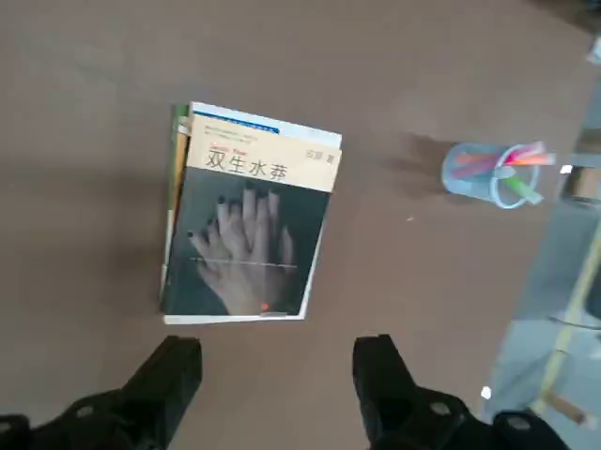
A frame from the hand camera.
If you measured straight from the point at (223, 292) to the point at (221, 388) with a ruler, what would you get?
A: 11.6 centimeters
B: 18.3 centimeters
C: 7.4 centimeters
B

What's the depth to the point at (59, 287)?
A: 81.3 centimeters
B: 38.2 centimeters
B

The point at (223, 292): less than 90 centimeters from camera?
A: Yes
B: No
A

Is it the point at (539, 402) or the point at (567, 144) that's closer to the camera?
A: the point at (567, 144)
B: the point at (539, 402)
A

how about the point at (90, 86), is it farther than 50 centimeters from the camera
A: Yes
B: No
B

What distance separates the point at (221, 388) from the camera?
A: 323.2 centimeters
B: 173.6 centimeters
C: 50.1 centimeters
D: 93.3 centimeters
C

